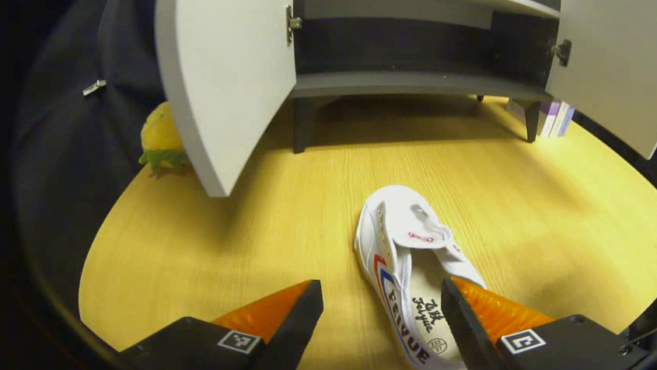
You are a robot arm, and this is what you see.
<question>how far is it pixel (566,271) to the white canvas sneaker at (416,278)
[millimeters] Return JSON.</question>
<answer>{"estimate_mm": 183}</answer>
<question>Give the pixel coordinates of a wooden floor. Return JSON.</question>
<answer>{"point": [232, 235]}</answer>
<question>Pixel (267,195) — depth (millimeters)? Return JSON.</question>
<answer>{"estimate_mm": 320}</answer>
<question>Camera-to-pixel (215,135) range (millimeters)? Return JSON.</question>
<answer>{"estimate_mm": 125}</answer>
